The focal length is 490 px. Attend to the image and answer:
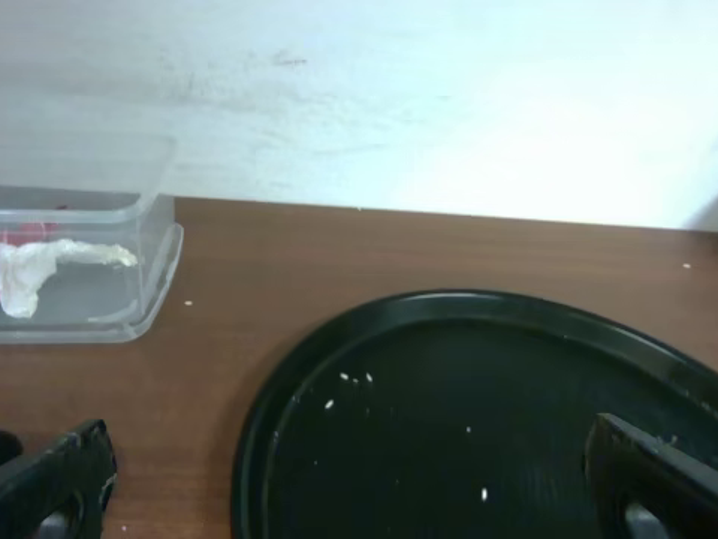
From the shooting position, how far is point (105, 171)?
0.589 m

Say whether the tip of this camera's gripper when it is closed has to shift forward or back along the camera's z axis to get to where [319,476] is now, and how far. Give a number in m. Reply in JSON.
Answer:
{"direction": "forward", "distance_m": 0.181}

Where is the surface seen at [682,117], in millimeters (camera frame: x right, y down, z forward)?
(396, -186, 593)

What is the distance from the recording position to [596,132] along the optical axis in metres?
0.598

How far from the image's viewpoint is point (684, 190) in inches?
25.30

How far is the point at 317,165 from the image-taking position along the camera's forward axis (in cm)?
60.0

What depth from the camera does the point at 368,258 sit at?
0.518m

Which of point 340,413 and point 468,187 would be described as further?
point 468,187

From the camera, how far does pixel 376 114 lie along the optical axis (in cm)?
57.4

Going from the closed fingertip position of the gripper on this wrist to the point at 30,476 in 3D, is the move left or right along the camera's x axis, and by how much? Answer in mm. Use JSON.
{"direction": "left", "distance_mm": 47}

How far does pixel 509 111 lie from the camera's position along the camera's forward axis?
0.580m

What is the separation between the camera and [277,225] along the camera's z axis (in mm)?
561

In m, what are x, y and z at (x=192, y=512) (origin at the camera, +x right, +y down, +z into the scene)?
(-0.088, 0.129, 0.254)

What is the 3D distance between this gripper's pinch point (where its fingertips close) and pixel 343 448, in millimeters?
214

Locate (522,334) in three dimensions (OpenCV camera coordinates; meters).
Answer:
(0.141, 0.056, 0.419)

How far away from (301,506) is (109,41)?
0.512 m

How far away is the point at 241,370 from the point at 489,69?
0.433 meters

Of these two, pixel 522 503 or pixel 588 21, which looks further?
pixel 588 21

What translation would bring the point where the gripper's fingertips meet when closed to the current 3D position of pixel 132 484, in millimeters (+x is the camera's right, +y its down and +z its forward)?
(-123, 84, 169)

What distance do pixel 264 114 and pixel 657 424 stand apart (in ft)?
1.601

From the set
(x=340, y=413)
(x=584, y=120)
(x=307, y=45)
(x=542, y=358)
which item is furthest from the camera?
(x=584, y=120)

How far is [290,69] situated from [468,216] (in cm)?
28.7

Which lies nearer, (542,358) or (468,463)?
(468,463)

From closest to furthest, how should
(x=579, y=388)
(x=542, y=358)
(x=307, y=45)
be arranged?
(x=579, y=388), (x=542, y=358), (x=307, y=45)

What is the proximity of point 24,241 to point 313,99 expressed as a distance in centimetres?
34.4

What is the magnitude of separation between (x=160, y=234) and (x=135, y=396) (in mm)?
159

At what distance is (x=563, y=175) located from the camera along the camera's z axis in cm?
62.4
